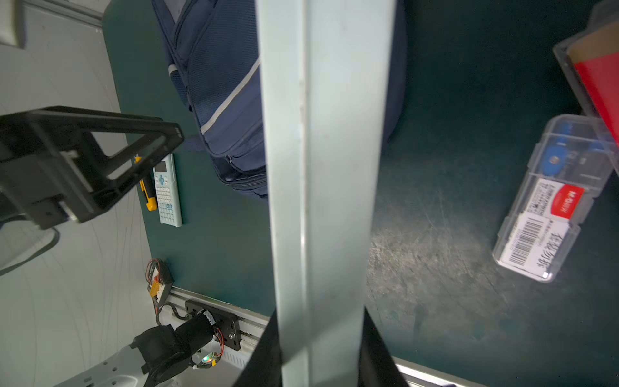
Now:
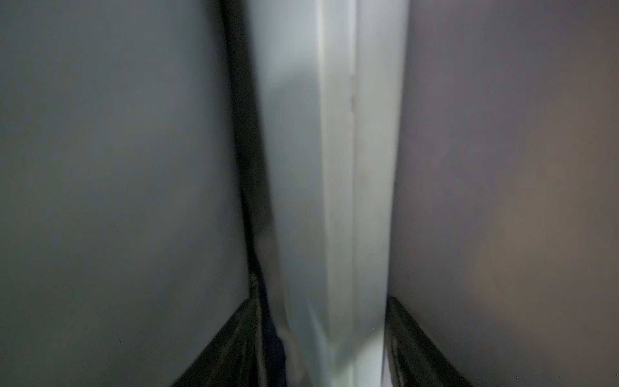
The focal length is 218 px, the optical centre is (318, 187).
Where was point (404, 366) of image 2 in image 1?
on the gripper
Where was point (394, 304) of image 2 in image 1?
moved
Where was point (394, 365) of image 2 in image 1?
on the gripper
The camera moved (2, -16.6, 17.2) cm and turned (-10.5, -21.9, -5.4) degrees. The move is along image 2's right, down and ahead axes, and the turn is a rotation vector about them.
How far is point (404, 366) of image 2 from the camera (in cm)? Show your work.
Match in image 1: it moves with the camera, so can't triangulate
Depth ≈ 6.5 cm
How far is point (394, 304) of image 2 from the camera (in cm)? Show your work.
Match in image 1: it moved, so can't triangulate
Depth ≈ 8.5 cm
